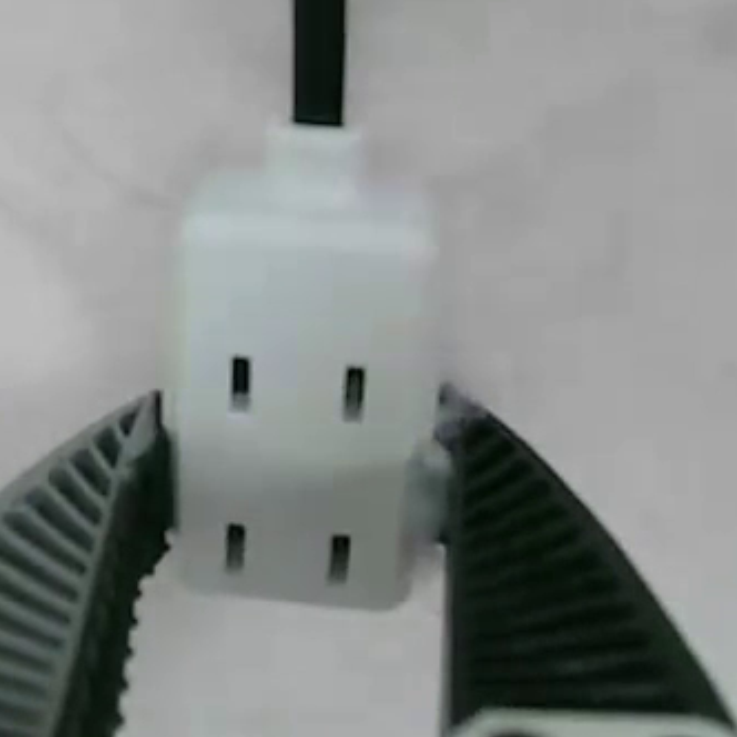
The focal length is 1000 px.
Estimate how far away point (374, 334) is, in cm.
10.2
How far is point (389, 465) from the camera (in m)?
0.107
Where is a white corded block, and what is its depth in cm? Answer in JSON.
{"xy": [303, 369], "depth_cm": 10.5}
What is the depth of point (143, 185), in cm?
10.8
